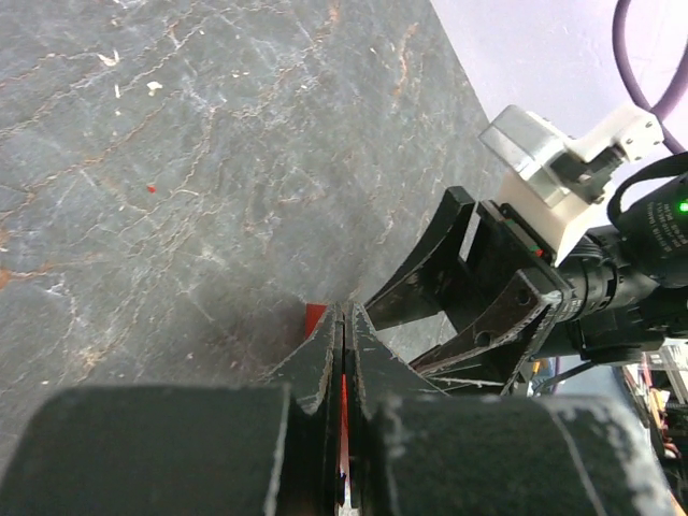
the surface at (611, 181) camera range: 19 centimeters
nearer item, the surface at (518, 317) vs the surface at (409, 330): the surface at (518, 317)
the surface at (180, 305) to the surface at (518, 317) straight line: 17 centimeters
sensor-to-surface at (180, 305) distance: 22 centimeters
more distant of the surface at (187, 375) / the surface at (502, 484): the surface at (187, 375)
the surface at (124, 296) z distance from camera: 20 centimeters
